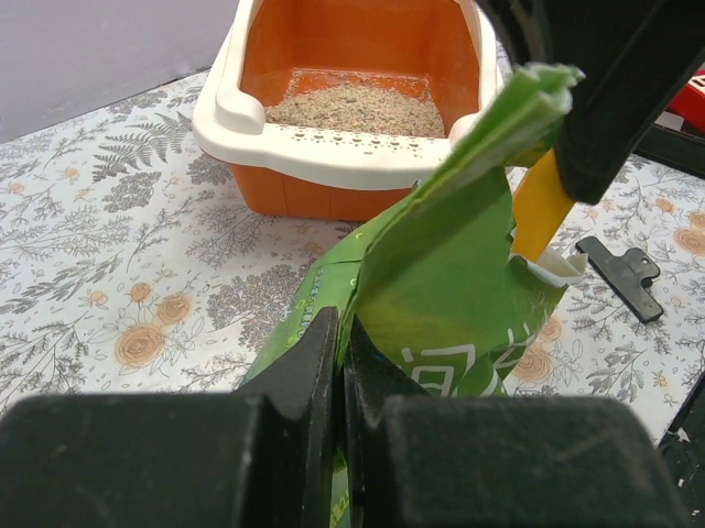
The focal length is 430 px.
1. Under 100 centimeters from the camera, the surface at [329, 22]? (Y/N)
Y
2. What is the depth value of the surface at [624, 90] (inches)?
approx. 6.2 inches
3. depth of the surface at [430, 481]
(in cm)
approx. 3.0 centimeters
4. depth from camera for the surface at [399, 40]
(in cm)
approx. 60.8 centimeters
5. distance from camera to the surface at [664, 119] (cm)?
approx. 53.5 centimeters
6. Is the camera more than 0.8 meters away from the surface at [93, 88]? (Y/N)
N
